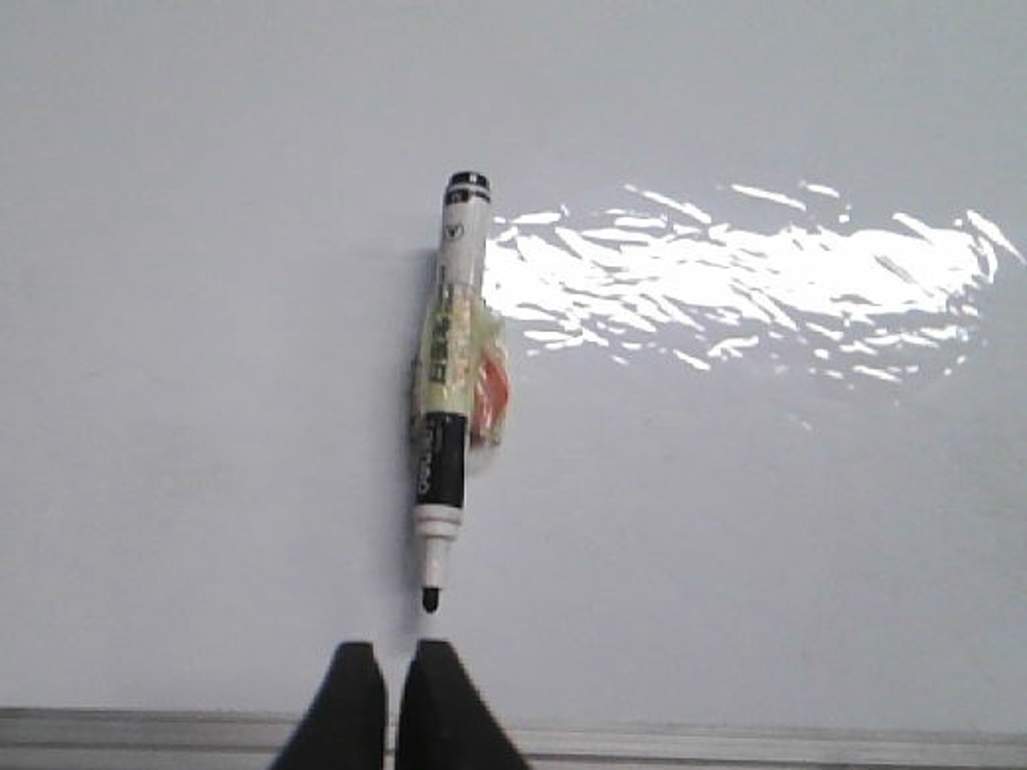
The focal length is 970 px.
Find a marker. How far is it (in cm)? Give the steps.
Pixel: (449, 360)
Edges: (427, 611), (464, 172)
Apparent size = sqrt((464 - 427)^2 + (611 - 172)^2) = 441 px
True size: about 13.6 cm
Distance = focal length * true size / apparent size = 970 * 13.6 / 441 = 29.9 cm
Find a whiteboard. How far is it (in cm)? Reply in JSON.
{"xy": [99, 251], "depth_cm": 32.9}
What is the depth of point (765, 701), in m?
0.283
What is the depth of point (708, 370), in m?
0.318
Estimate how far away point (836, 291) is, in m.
0.328
